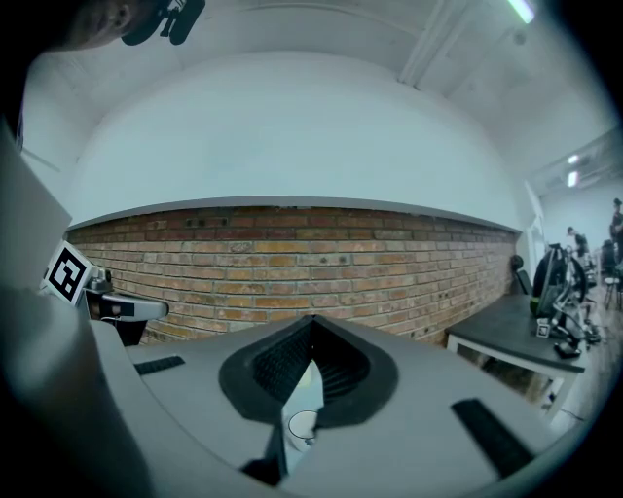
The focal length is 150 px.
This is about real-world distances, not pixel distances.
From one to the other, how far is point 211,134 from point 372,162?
0.753m

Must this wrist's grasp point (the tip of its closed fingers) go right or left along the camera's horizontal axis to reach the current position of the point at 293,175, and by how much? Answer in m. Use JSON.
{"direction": "left", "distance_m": 0.061}

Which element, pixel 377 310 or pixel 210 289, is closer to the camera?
pixel 210 289

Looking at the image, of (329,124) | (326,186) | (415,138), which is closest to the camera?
(326,186)

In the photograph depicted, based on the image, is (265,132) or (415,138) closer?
(265,132)

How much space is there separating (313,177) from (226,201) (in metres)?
0.355

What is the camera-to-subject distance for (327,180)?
20.58 inches

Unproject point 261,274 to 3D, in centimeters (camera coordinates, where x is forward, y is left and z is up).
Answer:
(58.7, 21.0, -11.8)

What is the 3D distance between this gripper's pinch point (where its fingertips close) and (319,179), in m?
0.515

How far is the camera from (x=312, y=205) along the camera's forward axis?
593 mm

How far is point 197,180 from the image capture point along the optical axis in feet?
1.559

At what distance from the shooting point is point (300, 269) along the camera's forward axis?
606mm

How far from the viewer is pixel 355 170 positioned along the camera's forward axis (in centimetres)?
54.2

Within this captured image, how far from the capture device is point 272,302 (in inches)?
22.64

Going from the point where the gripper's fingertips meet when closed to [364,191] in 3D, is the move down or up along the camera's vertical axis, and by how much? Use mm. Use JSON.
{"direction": "up", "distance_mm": 269}

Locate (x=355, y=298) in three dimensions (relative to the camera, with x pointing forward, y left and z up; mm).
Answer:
(611, -193, -227)

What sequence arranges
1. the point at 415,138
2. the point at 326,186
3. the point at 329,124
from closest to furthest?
the point at 326,186
the point at 329,124
the point at 415,138

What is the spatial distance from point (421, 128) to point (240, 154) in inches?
42.42

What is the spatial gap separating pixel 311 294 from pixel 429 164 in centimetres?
90.6

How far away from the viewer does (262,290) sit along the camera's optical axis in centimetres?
57.8

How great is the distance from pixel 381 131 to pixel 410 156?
0.638 feet

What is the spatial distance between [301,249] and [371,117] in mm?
807

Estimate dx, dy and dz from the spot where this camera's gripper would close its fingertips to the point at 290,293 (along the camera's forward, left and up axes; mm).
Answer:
(481, 81, -141)

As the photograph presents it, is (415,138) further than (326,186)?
Yes

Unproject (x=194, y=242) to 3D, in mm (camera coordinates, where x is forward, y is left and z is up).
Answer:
(573, 544, 18)

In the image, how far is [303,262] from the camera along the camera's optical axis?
61.2 cm

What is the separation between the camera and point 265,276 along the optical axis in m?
0.587
